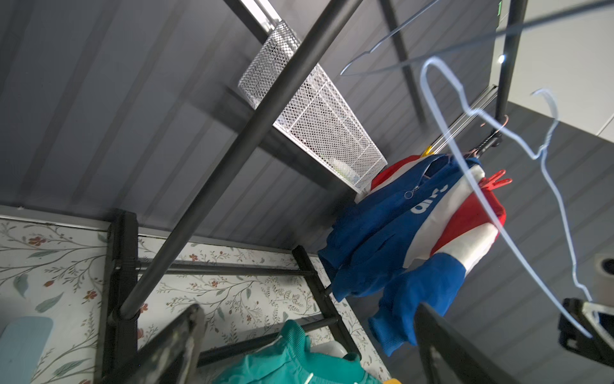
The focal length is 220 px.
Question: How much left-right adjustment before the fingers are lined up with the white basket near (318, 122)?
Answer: 2.1 cm right

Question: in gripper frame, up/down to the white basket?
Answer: 2.1 cm up

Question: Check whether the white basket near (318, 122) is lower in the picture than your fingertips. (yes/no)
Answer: no

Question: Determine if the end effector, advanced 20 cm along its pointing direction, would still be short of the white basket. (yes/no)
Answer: yes

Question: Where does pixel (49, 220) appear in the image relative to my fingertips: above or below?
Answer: above

